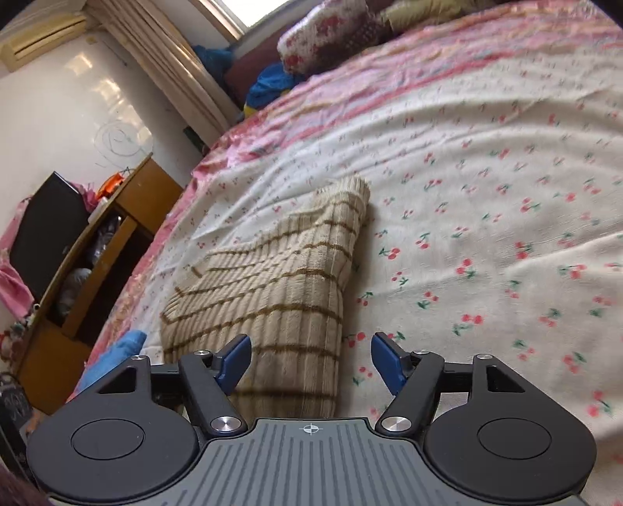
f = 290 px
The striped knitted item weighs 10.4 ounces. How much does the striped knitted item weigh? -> 10.4 ounces
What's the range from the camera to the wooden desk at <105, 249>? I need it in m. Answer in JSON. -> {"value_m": 1.08}
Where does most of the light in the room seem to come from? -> The window at the top
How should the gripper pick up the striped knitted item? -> Pinch a fold of the soft fabric gently and lift it slowly so the knit doesn't snag or stretch.
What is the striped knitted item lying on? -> It is lying on a bed covered with a white sheet that has a small red floral print.
